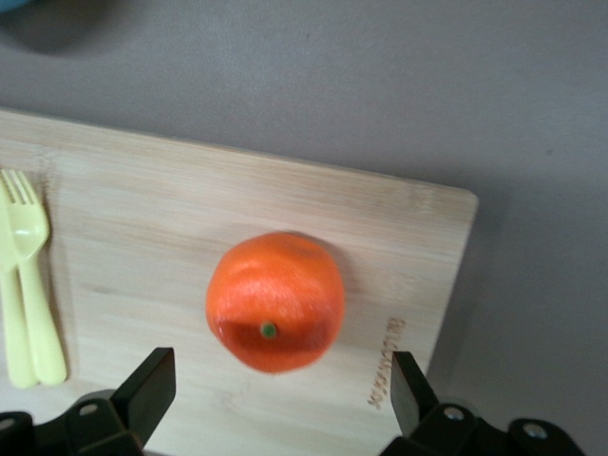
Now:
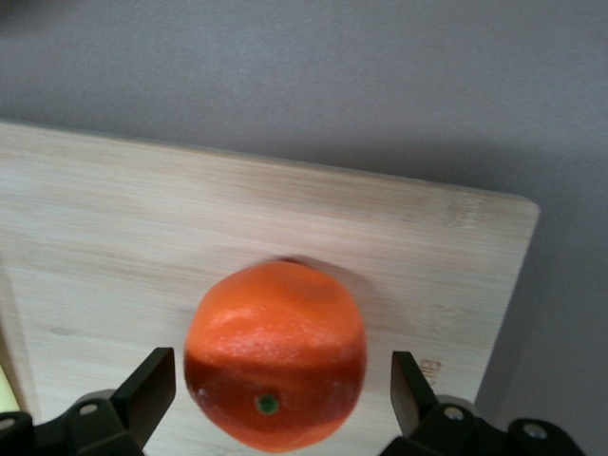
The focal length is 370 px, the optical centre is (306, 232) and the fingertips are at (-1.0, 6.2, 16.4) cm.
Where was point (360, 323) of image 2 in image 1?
[340, 280]
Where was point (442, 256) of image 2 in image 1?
[405, 234]
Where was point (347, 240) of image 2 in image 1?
[332, 220]
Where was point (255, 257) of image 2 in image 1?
[261, 232]
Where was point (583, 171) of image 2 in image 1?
[514, 173]
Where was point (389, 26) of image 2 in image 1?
[368, 59]
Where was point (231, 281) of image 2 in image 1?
[244, 244]
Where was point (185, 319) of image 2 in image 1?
[204, 281]
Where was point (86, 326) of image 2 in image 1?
[123, 286]
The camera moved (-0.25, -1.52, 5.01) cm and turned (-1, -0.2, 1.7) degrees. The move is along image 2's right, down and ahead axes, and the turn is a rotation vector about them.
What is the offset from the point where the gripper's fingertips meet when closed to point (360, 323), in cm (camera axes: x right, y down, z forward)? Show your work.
In image 1: (340, 280)
Lens distortion: small
Without the rotation = (340, 280) rotated by (1, 0.2, -1.7) degrees = (343, 272)
Parallax in y = 272 - 323 = -51 px
Pixels from centre = 272 - 232 = 40 px
Depth = (focal length · move down - pixels from centre · move ahead) / parallax = (370 · (-1.52) - 40 · 5.01) / (-51) = (-562.4 - 200.4) / (-51) = -762.8 / (-51) = 15.0 cm
Right of the camera = (x - centre x) · depth / focal length = (360 - 306) · 15.0 / 370 = 2.2 cm
Down from the camera = (y - centre y) · depth / focal length = (323 - 232) · 15.0 / 370 = 3.7 cm
Offset = (right, down, depth) - fingertips = (2.2, 3.7, 15.0) - (-1.0, 6.2, 16.4) = (3.2, -2.5, -1.4) cm
Would the fingertips close on that exact spot? no
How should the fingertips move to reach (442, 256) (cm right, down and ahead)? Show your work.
In image 1: (405, 234)
Lens distortion: small
Without the rotation = (405, 234) rotated by (1, 0.2, -1.7) degrees = (406, 225)
Parallax in x = 406 - 442 = -36 px
Pixels from centre = 406 - 306 = 100 px
Depth = (focal length · move right - pixels from centre · move ahead) / parallax = (370 · (-0.25) - 100 · 5.01) / (-36) = (-92.5 - 501) / (-36) = -593.5 / (-36) = 16.5 cm
Right of the camera = (x - centre x) · depth / focal length = (442 - 306) · 16.5 / 370 = 6.1 cm
Down from the camera = (y - centre y) · depth / focal length = (256 - 232) · 16.5 / 370 = 1.1 cm
Offset = (right, down, depth) - fingertips = (6.1, 1.1, 16.5) - (-1.0, 6.2, 16.4) = (7.1, -5.1, 0.1) cm
Would the fingertips close on that exact spot? no
